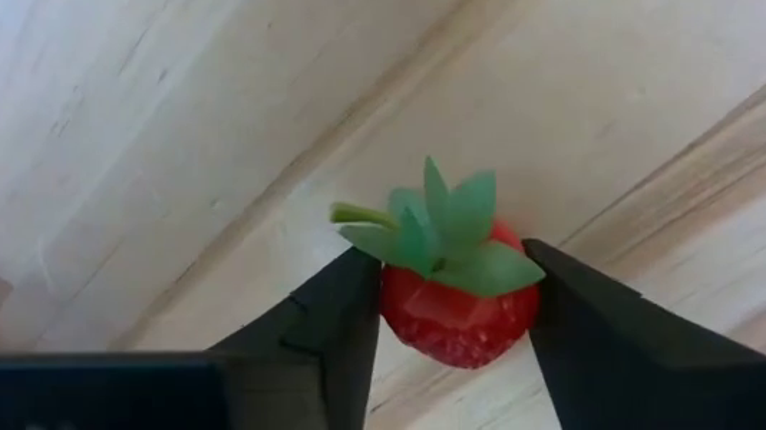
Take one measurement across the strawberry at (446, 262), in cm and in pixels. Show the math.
Real size ≈ 3.9 cm
Endpoints: (408, 189), (495, 357)
Size in the image = sqrt((495 - 408)^2 + (357 - 189)^2) = 189 px
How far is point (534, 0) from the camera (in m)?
0.089
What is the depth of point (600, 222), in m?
0.103
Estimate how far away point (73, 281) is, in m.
0.119
